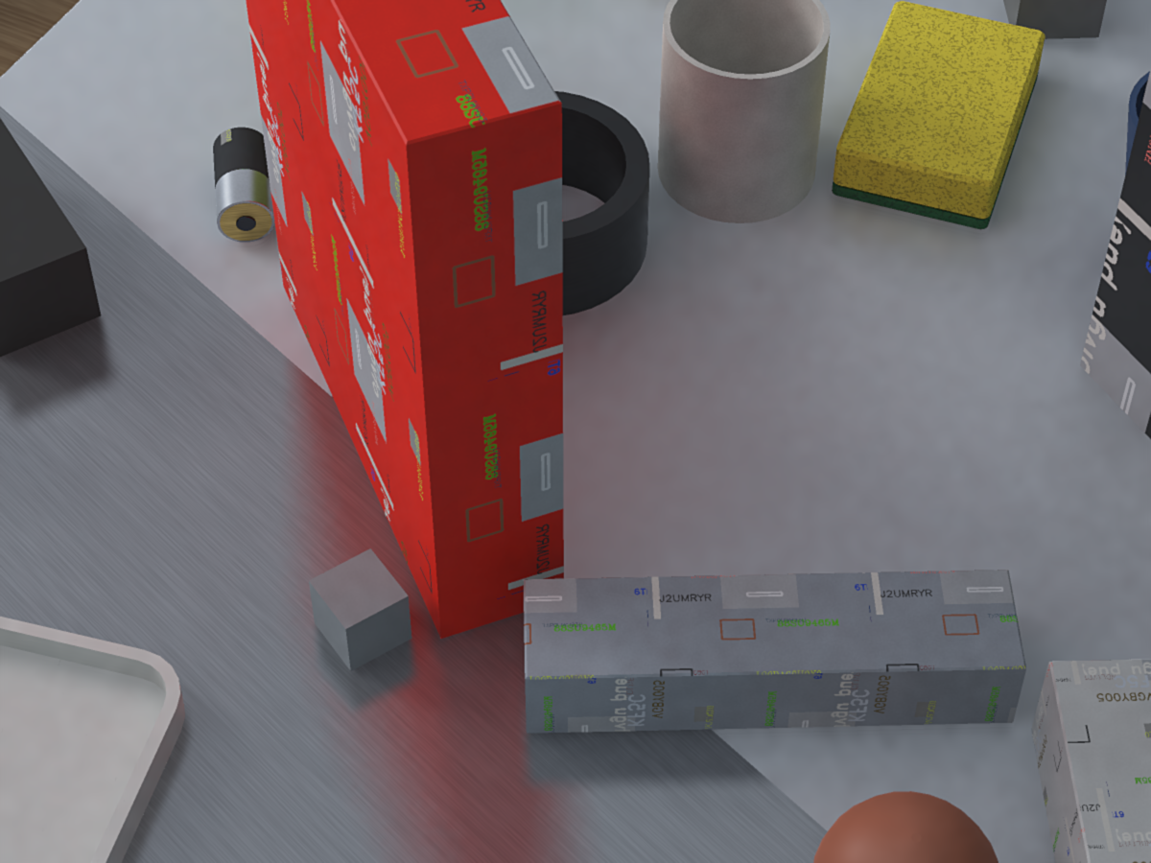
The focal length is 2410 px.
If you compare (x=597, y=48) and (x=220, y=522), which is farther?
(x=597, y=48)

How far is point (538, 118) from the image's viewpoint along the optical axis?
0.765 metres

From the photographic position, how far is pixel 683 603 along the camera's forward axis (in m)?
0.917

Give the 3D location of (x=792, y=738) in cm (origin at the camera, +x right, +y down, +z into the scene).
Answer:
(8.3, 11.8, 92.3)

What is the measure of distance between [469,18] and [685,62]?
0.896 ft

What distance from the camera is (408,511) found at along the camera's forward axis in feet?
3.081

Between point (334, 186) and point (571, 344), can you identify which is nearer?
point (334, 186)

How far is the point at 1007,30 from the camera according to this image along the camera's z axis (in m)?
1.149

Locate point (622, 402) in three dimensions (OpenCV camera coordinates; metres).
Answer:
(0.020, -0.013, 1.034)

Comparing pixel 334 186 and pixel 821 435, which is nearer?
pixel 334 186

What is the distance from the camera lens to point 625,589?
922 millimetres

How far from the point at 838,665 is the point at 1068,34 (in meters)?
0.430

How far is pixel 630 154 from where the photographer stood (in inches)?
41.94

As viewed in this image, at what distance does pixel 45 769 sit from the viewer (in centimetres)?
91.0

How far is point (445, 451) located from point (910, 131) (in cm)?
34.0

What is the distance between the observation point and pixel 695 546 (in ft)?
3.227

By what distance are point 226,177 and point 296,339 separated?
0.291 ft
